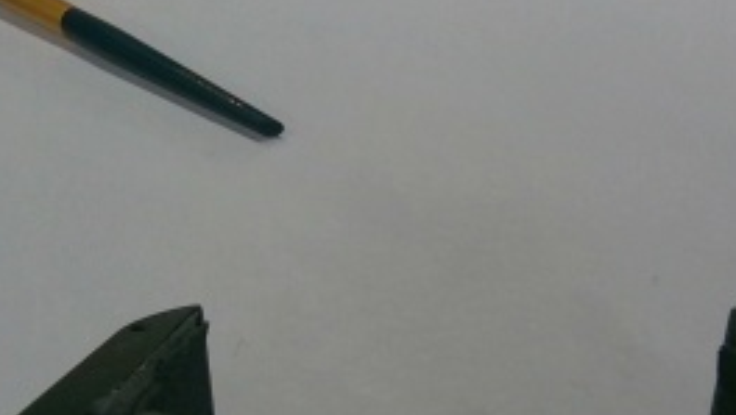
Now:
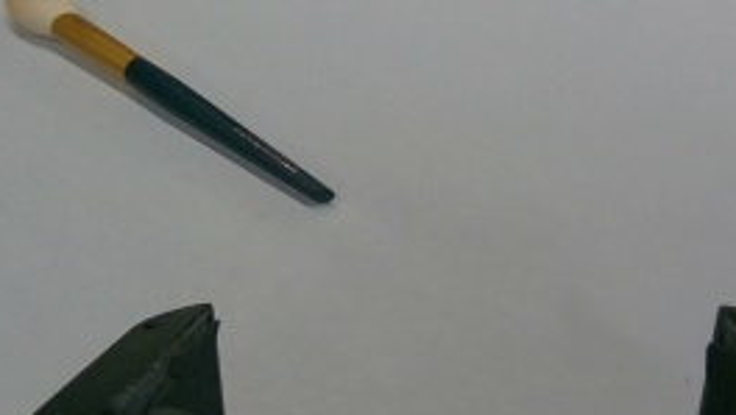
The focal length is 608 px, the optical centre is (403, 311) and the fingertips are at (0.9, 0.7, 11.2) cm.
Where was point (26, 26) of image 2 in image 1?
out of view
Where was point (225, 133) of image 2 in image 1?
[166, 75]
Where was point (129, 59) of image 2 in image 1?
[64, 11]
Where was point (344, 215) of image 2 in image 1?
[295, 150]
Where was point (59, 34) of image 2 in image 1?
out of view
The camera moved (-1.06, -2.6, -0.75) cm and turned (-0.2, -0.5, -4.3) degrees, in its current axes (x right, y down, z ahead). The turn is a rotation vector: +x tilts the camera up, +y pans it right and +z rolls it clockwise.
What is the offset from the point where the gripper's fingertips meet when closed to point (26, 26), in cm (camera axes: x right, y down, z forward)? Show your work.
In image 1: out of view, so can't triangulate
Depth ≈ 25.5 cm
Right of the camera ≈ -16.0 cm
Down from the camera ≈ -12.1 cm
Offset = (right, down, depth) - fingertips = (-16.0, -12.1, 25.5) - (0.9, 0.7, 11.2) = (-16.9, -12.8, 14.3) cm
If I closed now, would that point be between the fingertips? no
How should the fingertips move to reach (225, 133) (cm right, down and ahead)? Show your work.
In image 1: (166, 75)
Lens distortion: small
With the camera's turn undone = (166, 75) rotated by (0.2, 0.5, 4.3) degrees = (190, 56)
Disparity in y = 56 - 133 = -77 px
Pixels from centre = 56 - 311 = -255 px
Depth = (focal length · move down - pixels from centre · move ahead) / disparity = (608 · (-2.6) - (-255) · (-0.75)) / (-77) = (-1580.8 - 191.25) / (-77) = -1772.05 / (-77) = 23.0 cm
Right of the camera = (x - centre x) · depth / focal length = (225 - 403) · 23.0 / 608 = -6.7 cm
Down from the camera = (y - centre y) · depth / focal length = (133 - 311) · 23.0 / 608 = -6.7 cm
Offset = (right, down, depth) - fingertips = (-6.7, -6.7, 23.0) - (0.9, 0.7, 11.2) = (-7.6, -7.4, 11.8) cm
If I closed now, would that point be between the fingertips? no
